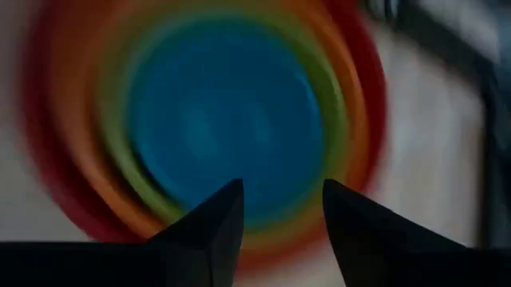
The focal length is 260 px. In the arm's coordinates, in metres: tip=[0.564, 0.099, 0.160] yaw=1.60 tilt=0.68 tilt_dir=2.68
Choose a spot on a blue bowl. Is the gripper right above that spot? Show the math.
Blue bowl: at (227, 119)
Where the gripper would land: (208, 198)
Offset right in the picture ≈ 0.002 m
Offset up in the picture ≈ 0.062 m
Picture right, in the arm's axes = (cos(yaw), sin(yaw)) = (cos(1.60), sin(1.60)) = (-0.029, 1.000)
Picture up, in the arm's axes = (-sin(yaw), cos(yaw)) = (-1.000, -0.029)
Move = offset right * picture right + offset up * picture up = 0.002 * (-0.029, 1.000) + 0.062 * (-1.000, -0.029) = (-0.062, 0.000) m
New position = tip + move = (0.564, 0.099) + (-0.062, 0.000) = (0.502, 0.099) m
Distance to move = sqrt((-0.062)^2 + 0.000^2) = 0.062 m
Lined up (within 0.02 m)? 0.062 >= 0.02, so no
